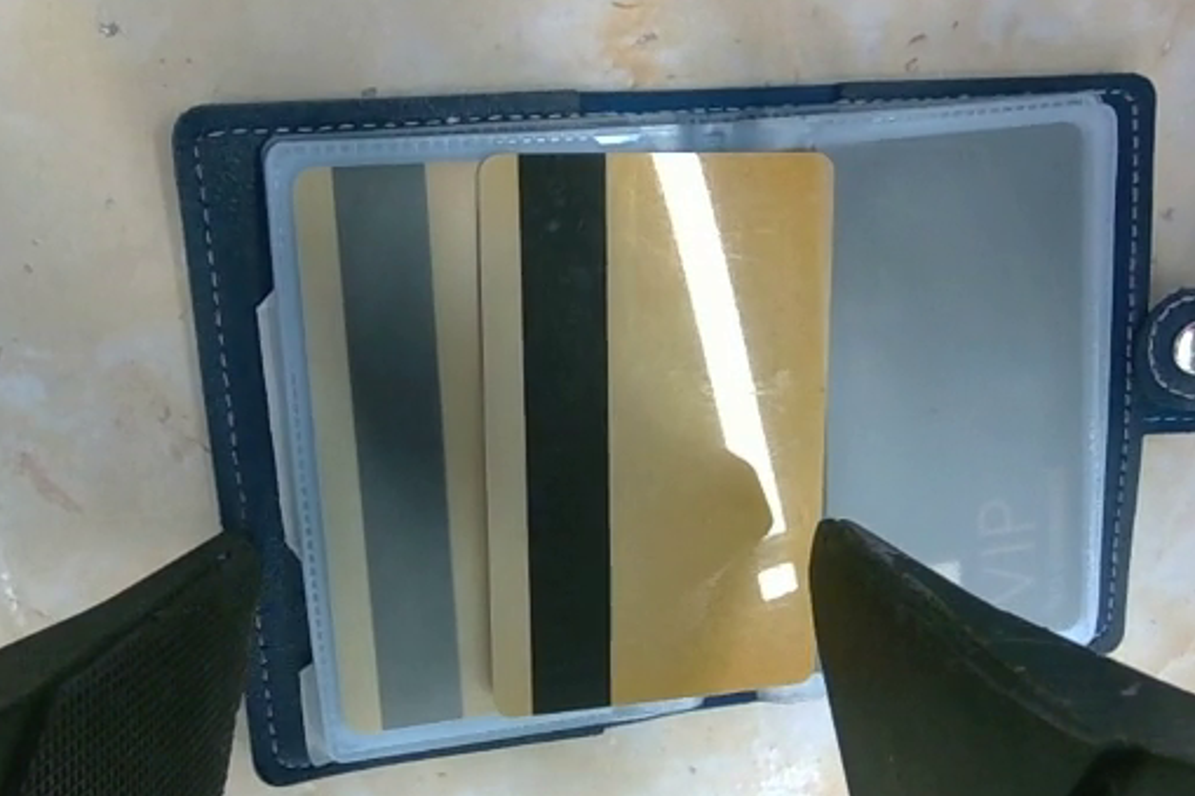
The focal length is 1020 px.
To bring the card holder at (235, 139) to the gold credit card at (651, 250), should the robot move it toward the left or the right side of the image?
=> right
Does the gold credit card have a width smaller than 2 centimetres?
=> no
